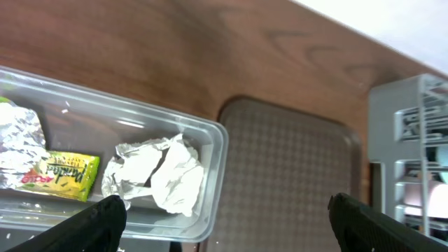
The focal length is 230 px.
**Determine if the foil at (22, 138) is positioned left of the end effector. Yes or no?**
yes

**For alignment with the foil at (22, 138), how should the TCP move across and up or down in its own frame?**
left 24.0 centimetres, down 5.8 centimetres

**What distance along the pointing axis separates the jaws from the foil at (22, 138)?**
16.1 centimetres

